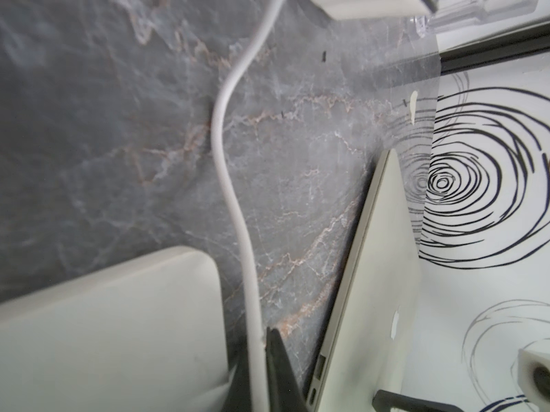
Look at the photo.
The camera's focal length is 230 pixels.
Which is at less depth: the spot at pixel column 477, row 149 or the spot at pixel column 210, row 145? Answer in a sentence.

It's the spot at pixel column 210, row 145.

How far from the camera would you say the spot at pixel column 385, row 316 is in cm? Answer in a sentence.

I'd estimate 22.7 centimeters.

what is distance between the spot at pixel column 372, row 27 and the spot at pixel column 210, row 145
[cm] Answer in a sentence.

That's roughly 16.8 centimeters.

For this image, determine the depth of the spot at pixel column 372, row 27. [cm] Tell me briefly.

Depth: 17.2 centimeters.

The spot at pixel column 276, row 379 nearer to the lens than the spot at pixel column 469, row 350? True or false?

True.

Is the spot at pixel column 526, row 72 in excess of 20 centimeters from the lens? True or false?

True.

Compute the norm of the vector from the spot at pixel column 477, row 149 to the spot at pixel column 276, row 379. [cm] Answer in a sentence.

The distance is about 54.8 centimeters.

